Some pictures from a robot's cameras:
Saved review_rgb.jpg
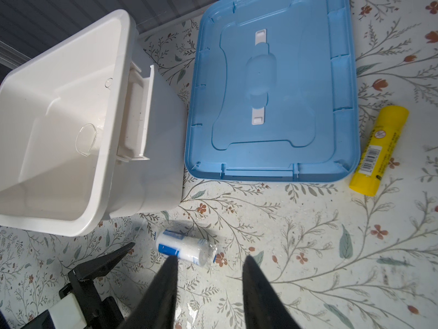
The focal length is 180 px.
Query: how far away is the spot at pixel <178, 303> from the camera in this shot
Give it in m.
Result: The estimated depth of the spot at pixel <178, 303> from the camera is 0.285 meters.
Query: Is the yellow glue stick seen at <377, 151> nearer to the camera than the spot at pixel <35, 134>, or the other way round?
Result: Of the spot at pixel <35, 134> and the yellow glue stick seen at <377, 151>, the camera is closer to the yellow glue stick seen at <377, 151>.
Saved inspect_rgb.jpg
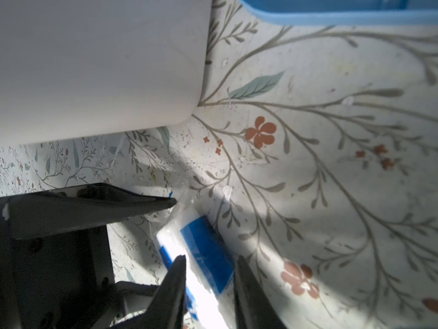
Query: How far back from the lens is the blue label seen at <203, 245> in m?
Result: The distance from the camera to the blue label seen at <203, 245> is 0.106 meters.
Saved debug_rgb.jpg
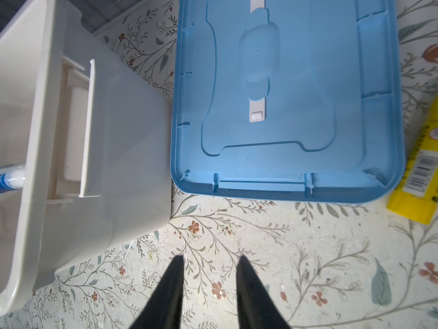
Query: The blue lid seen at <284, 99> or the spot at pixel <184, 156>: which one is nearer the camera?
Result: Looking at the blue lid seen at <284, 99> and the spot at pixel <184, 156>, what sits nearer the lens is the blue lid seen at <284, 99>.
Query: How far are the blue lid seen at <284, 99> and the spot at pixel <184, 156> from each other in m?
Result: From the blue lid seen at <284, 99> to the spot at pixel <184, 156> it is 0.149 meters.
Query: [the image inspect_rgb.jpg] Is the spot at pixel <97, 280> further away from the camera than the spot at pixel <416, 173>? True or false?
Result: True
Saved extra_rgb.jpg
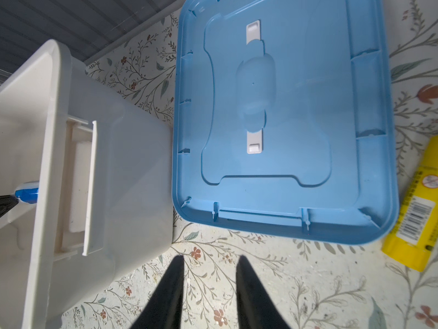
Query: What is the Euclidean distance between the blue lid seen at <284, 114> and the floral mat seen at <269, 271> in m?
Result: The distance separating the blue lid seen at <284, 114> and the floral mat seen at <269, 271> is roughly 0.169 meters.
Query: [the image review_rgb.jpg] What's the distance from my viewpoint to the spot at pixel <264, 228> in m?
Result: The estimated depth of the spot at pixel <264, 228> from the camera is 0.261 meters.
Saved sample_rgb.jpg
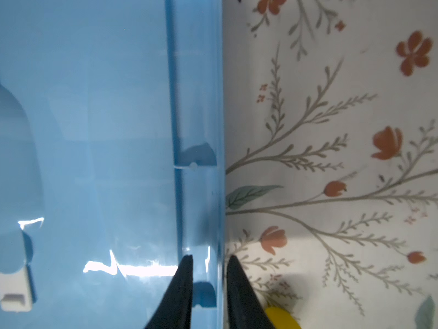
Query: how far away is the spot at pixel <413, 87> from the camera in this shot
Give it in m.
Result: The spot at pixel <413, 87> sits 0.093 meters from the camera.
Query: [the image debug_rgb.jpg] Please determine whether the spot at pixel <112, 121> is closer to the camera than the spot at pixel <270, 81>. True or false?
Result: True
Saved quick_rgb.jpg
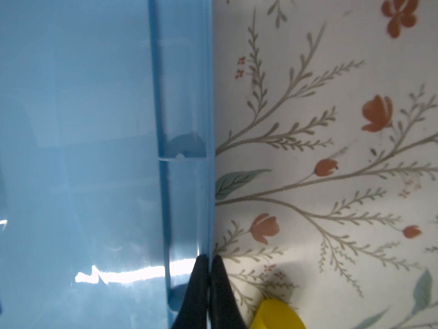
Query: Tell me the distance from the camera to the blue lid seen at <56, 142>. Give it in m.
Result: The blue lid seen at <56, 142> sits 0.081 meters from the camera.
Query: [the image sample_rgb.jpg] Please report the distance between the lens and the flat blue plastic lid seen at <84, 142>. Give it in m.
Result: The flat blue plastic lid seen at <84, 142> has a depth from the camera of 0.089 meters.
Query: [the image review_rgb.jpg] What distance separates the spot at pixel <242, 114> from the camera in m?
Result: The scene depth at the spot at pixel <242, 114> is 0.303 meters.
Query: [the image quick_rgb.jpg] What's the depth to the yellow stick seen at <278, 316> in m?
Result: The range from the camera to the yellow stick seen at <278, 316> is 0.098 meters.
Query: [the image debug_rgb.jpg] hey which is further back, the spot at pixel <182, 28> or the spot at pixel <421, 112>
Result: Ranking the spot at pixel <182, 28> and the spot at pixel <421, 112> by depth, the farther comes out as the spot at pixel <182, 28>.
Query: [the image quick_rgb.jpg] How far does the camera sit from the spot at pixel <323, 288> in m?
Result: The spot at pixel <323, 288> sits 0.110 meters from the camera.
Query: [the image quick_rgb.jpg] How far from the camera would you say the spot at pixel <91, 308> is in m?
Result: The scene depth at the spot at pixel <91, 308> is 0.104 meters.
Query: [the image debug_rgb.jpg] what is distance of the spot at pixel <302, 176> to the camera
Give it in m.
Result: The estimated depth of the spot at pixel <302, 176> from the camera is 0.197 meters.
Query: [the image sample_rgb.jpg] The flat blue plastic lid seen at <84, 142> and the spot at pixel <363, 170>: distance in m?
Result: The straight-line distance between the flat blue plastic lid seen at <84, 142> and the spot at pixel <363, 170> is 0.144 meters.
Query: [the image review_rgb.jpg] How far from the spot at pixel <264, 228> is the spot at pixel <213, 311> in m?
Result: Going straight from the spot at pixel <213, 311> to the spot at pixel <264, 228> covers 0.130 meters.
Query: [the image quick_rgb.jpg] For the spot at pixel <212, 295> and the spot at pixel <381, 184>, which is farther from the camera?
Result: As for the spot at pixel <212, 295> and the spot at pixel <381, 184>, the farther away is the spot at pixel <381, 184>.
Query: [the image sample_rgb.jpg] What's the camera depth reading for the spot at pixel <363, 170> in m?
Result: The distance between the camera and the spot at pixel <363, 170> comes out to 0.100 meters.
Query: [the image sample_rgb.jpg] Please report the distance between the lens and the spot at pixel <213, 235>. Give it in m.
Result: Measured from the camera, the spot at pixel <213, 235> is 0.103 meters away.
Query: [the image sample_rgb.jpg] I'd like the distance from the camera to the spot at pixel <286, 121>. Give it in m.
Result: The photo places the spot at pixel <286, 121> at a depth of 0.095 meters.
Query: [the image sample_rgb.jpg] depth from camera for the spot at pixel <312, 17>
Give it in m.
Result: Along the camera's viewing axis, the spot at pixel <312, 17> is 0.086 meters out.
